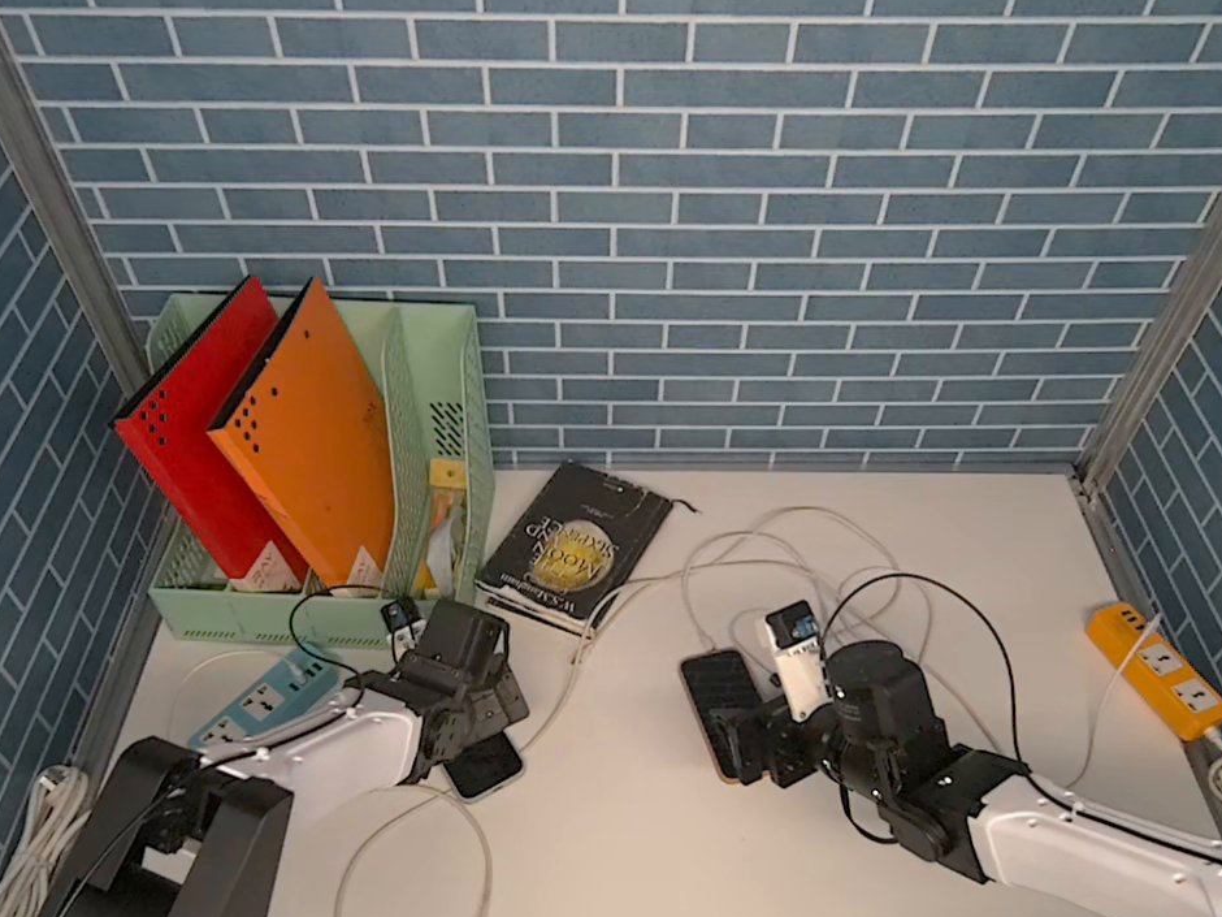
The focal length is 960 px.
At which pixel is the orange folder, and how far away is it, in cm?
(291, 432), 86.6 cm
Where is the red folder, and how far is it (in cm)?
(163, 428), 87.6 cm
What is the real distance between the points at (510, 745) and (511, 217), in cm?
54.6
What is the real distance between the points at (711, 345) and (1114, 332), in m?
0.469
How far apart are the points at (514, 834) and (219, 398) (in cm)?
49.3
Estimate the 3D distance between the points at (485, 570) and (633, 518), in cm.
19.1
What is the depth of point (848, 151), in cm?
94.3
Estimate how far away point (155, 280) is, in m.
1.055
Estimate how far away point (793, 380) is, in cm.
116.3
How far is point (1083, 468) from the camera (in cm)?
127.1
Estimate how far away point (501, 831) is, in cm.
93.3
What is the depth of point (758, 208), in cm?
99.1
